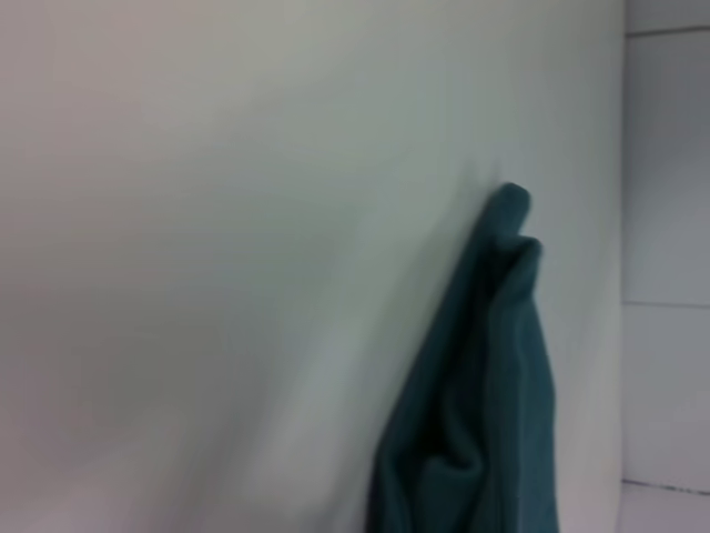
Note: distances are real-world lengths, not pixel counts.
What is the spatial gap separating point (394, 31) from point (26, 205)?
14.7 cm

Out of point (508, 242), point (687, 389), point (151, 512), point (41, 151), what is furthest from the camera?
point (687, 389)

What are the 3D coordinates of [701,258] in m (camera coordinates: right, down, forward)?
(0.483, -0.018, 0.932)

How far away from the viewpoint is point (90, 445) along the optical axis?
109 mm

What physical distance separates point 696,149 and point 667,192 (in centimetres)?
6.6

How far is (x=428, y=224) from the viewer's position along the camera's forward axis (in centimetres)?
25.0

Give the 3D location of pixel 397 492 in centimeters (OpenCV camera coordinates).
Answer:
(1.6, 6.9, 21.2)

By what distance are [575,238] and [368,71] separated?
16.75 inches

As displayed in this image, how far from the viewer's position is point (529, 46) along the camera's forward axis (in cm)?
38.8

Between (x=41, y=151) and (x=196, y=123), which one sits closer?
(x=41, y=151)

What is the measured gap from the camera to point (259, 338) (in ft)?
0.495

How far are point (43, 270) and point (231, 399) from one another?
5.5 cm

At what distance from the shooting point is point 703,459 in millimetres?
1107

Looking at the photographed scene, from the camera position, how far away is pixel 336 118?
18.0 cm

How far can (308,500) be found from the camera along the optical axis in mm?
176

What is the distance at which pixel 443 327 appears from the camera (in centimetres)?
25.0

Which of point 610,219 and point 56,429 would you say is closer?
point 56,429

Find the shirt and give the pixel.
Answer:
(478, 411)
